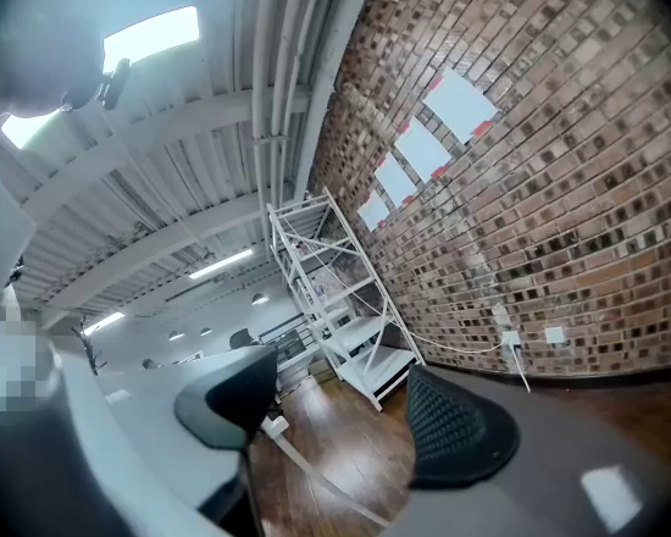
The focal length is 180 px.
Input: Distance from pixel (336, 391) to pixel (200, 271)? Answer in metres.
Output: about 2.83 m
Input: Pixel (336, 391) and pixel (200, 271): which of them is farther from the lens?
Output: pixel (200, 271)
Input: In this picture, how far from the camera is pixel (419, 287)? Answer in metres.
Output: about 1.26 m
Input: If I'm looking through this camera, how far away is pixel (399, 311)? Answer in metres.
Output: about 1.60 m
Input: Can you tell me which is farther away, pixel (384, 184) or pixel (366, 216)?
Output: pixel (366, 216)
